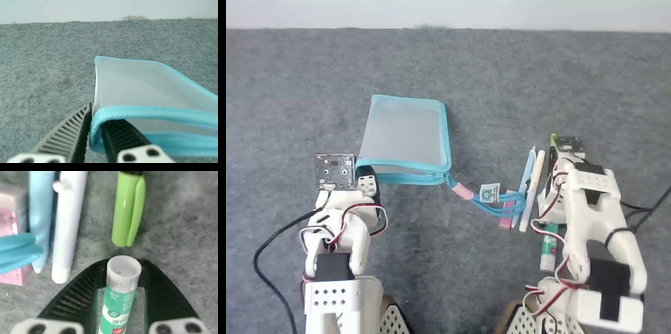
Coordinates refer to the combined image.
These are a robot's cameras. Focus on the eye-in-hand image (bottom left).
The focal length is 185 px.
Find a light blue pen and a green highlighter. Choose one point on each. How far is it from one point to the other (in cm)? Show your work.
Light blue pen: at (40, 202), depth ≈ 9.7 cm
Green highlighter: at (129, 206), depth ≈ 9.3 cm
Difference across the image ≈ 4.7 cm
Depth difference = 9.7 − 9.3 = 0.4 cm
Straight-line distance = √(difference across the image² + depth difference²) = √(4.7² + 0.4²) = 4.7 cm
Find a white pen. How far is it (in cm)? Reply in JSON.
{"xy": [72, 198], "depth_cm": 9.4}
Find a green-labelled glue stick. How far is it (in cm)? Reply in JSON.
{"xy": [120, 297], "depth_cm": 11.1}
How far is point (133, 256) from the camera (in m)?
0.12
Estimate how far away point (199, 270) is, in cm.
12.3
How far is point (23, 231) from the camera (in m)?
0.10
